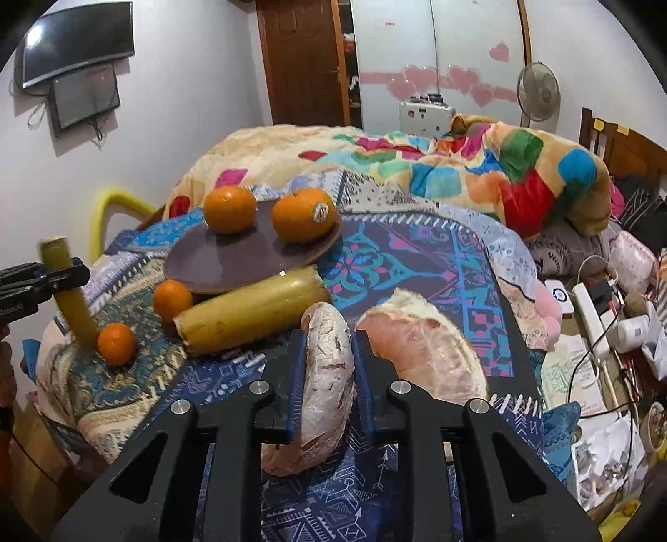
(1) The surface at (x=351, y=170) — depth? Report lengths in inches.
Solution: 20.0in.
(2) The surface at (x=503, y=219) — depth? Report lengths in inches.
Solution: 16.6in.
(3) The surface at (x=251, y=89) — depth? Report lengths in inches.
Solution: 80.6in.
(4) The surface at (x=181, y=97) — depth? Report lengths in inches.
Solution: 48.7in.
(5) The surface at (x=269, y=442) — depth? Report lengths in inches.
Solution: 2.6in.
(6) The surface at (x=296, y=216) — depth? Report lengths in inches.
Solution: 8.9in.
(7) Determine whether the surface at (x=426, y=146) is located at a distance greater than 20in from the camera. Answer yes or no.
Solution: Yes.
